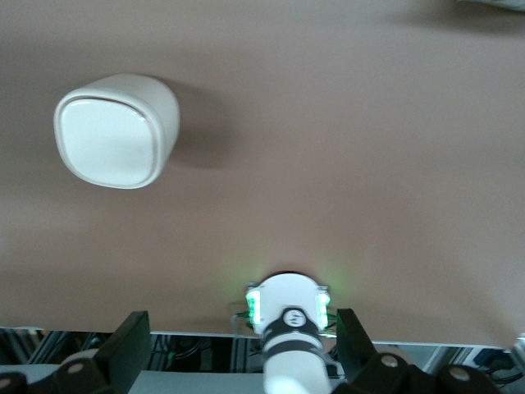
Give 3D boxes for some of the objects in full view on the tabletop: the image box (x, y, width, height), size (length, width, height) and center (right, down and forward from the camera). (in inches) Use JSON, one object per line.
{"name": "white plastic container", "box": [54, 74, 126, 115], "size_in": [5.4, 5.0, 5.4], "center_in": [-7.5, -4.1, 18.1]}

